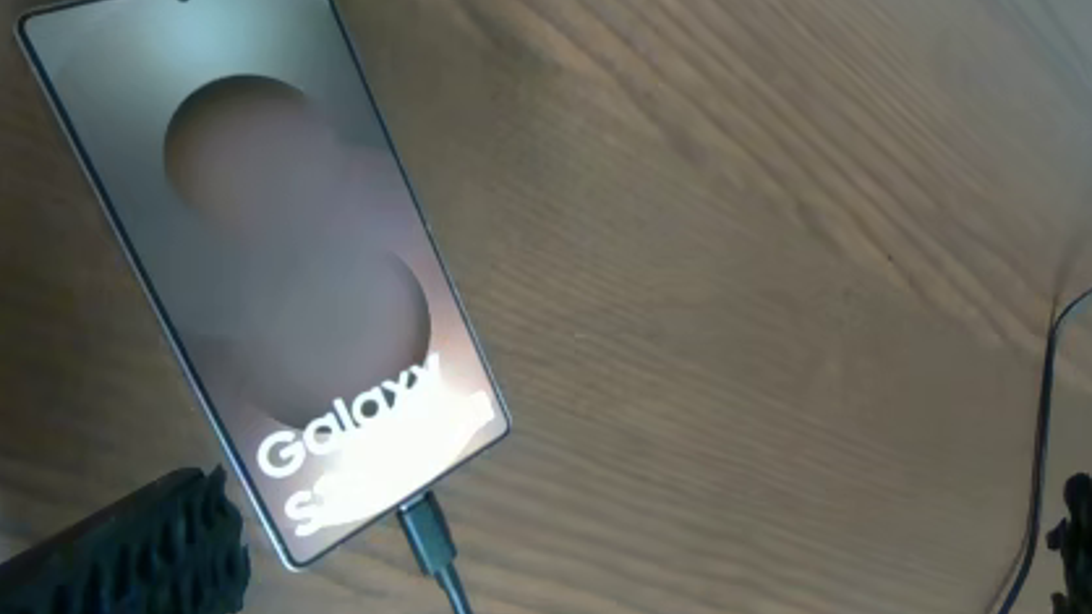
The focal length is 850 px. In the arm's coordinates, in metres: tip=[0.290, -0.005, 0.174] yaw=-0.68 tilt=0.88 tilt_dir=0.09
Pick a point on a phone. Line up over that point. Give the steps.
Phone: pixel (197, 66)
Where the gripper would land: (226, 397)
Gap right in the picture: about -0.015 m
Gap up in the picture: about 0.088 m
Picture right, in the arm's axes = (cos(yaw), sin(yaw)) = (cos(-0.68), sin(-0.68)) = (0.778, -0.629)
Picture up, in the arm's axes = (-sin(yaw), cos(yaw)) = (0.629, 0.778)
Move = gap right * picture right + gap up * picture up = -0.015 * (0.778, -0.629) + 0.088 * (0.629, 0.778) = (0.044, 0.078) m
Target = tip + move = (0.290, -0.005) + (0.044, 0.078) = (0.334, 0.073) m
Distance to move = sqrt(0.044^2 + 0.078^2) = 0.090 m
Lined up before the move (within 0.02 m)? 0.090 >= 0.02, so no
